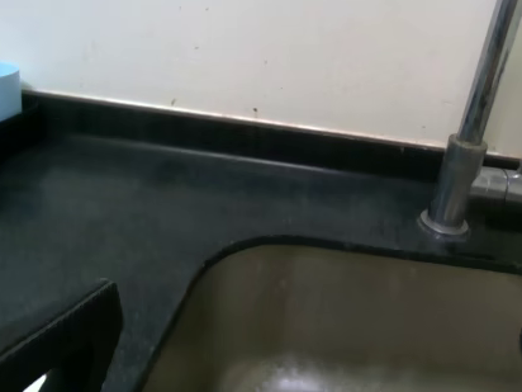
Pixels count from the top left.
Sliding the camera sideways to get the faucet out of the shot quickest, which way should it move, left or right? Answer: left
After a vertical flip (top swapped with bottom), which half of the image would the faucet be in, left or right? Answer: right
